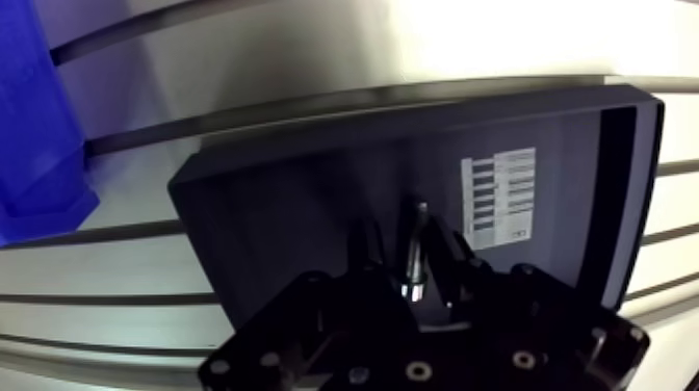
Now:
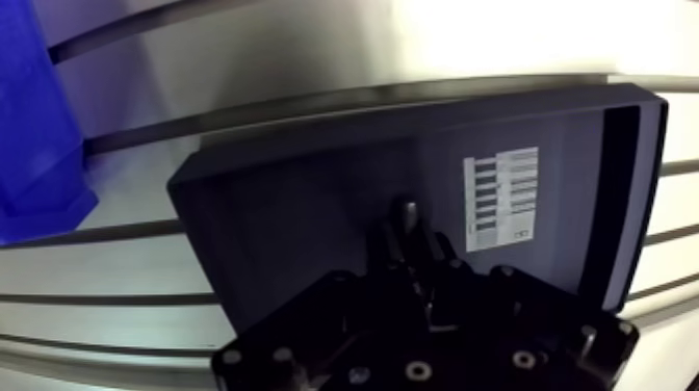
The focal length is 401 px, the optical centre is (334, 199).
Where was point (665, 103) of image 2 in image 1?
[661, 104]
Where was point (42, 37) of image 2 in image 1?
[44, 40]
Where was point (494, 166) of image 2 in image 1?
[492, 167]
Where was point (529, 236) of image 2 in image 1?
[527, 236]
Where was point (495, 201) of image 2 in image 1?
[493, 201]
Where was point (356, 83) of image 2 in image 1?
[354, 85]
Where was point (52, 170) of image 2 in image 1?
[54, 170]
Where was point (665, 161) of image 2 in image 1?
[662, 161]
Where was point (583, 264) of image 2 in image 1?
[580, 264]
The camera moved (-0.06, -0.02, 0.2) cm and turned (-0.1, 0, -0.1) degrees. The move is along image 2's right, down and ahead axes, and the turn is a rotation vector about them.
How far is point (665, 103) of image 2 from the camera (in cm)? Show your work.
Match in image 1: (661, 104)
Lens distortion: too large to triangulate
Depth by eye: about 12.0 cm
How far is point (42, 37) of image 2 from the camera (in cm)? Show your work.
Match in image 1: (44, 40)
Lens distortion: too large to triangulate
Depth by eye: about 13.9 cm
